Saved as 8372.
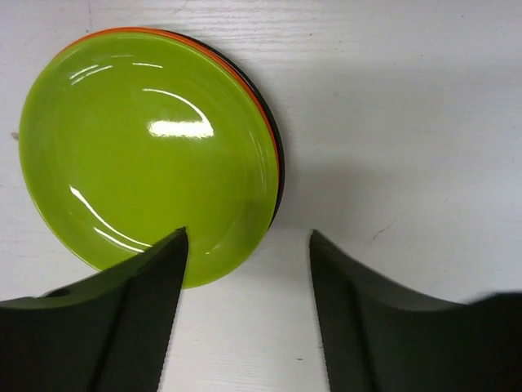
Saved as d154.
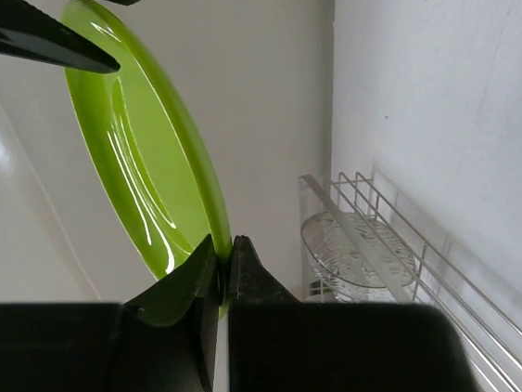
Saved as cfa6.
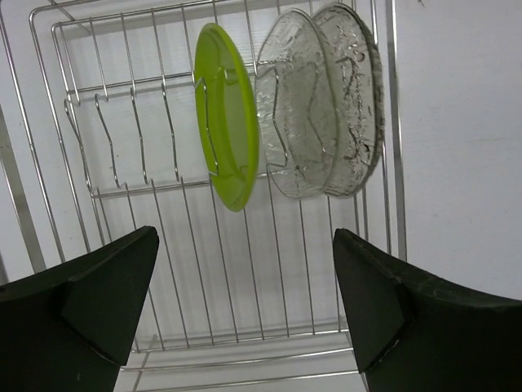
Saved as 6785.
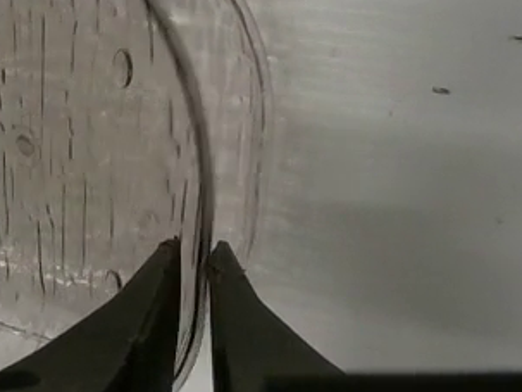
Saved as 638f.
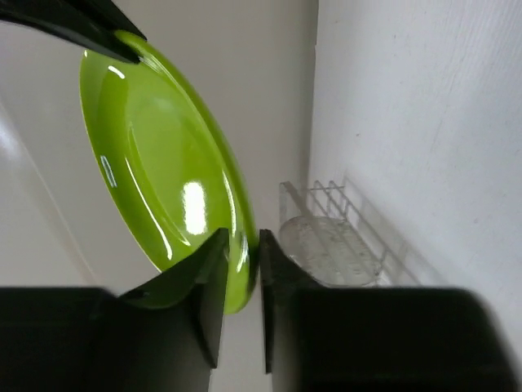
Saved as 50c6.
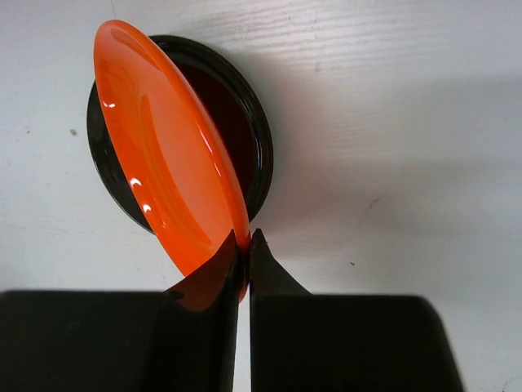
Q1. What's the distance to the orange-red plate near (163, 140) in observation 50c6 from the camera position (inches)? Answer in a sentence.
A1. The z-distance from the camera to the orange-red plate near (163, 140) in observation 50c6 is 7.5in.

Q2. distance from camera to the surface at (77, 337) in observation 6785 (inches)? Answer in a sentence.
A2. The distance between the lens and the surface at (77, 337) in observation 6785 is 3.6in.

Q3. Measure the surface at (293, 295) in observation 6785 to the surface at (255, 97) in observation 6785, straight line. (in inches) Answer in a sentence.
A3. The direct distance between the surface at (293, 295) in observation 6785 and the surface at (255, 97) in observation 6785 works out to 2.6in.

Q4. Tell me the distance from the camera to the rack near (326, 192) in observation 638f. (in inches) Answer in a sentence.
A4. The camera depth at the rack near (326, 192) in observation 638f is 24.8in.

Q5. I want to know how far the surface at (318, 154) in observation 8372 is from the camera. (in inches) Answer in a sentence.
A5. The camera sees the surface at (318, 154) in observation 8372 at a depth of 7.6in.

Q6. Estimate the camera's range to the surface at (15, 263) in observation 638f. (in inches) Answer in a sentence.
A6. From the lens, the surface at (15, 263) in observation 638f is about 27.1in away.

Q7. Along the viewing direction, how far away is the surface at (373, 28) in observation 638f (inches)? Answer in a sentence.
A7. Relative to the camera, the surface at (373, 28) in observation 638f sits at a depth of 15.7in.

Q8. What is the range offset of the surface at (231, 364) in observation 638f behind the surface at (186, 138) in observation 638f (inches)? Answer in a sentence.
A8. The depth gap between the surface at (186, 138) in observation 638f and the farther surface at (231, 364) in observation 638f is 23.0in.

